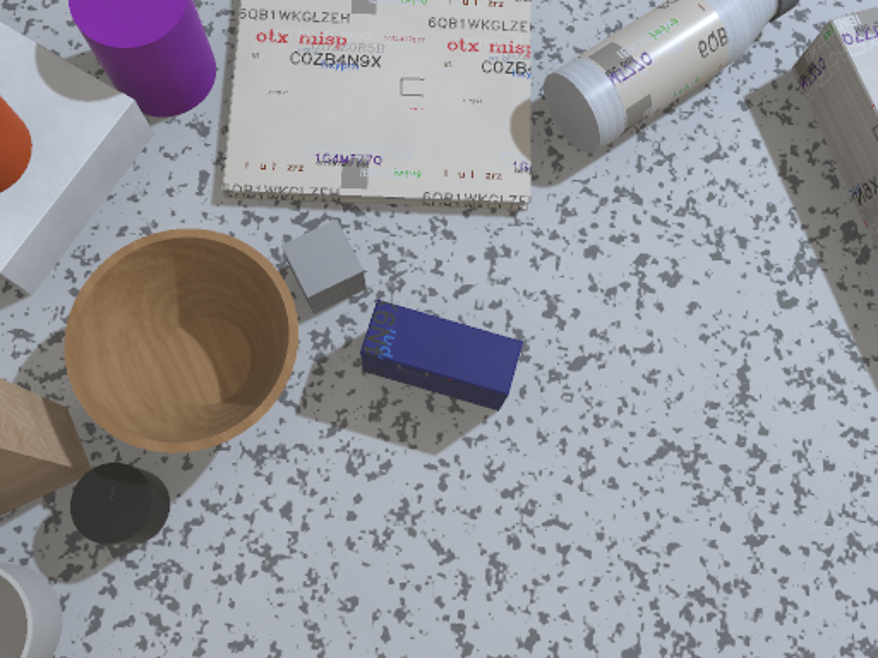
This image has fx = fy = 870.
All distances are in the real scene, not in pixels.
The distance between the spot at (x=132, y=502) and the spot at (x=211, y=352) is 76 millimeters.
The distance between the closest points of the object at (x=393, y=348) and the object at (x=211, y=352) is 26 millimeters.
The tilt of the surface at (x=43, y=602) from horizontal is 88°.
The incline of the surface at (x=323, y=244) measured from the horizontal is 0°.
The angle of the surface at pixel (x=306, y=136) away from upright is 90°.
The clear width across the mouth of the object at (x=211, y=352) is 86 millimeters.
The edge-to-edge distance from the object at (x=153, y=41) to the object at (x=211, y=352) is 79 millimeters.
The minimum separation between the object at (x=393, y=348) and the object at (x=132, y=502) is 100 millimeters.
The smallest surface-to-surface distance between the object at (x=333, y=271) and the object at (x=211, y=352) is 13 millimeters.
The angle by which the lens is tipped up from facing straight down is 15°.
